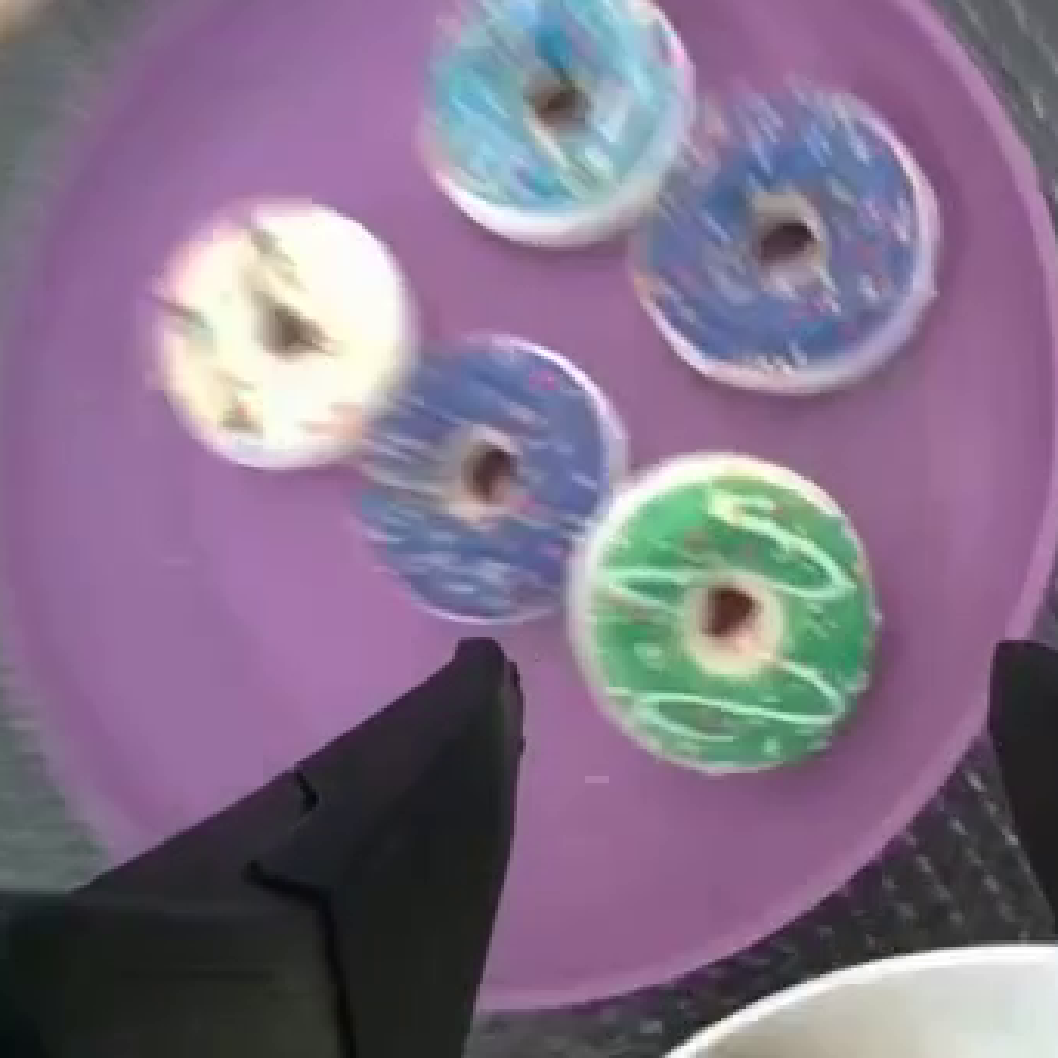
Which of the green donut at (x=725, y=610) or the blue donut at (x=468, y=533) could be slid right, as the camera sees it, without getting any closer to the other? the green donut
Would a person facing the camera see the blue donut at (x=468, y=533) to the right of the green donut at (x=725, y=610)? yes
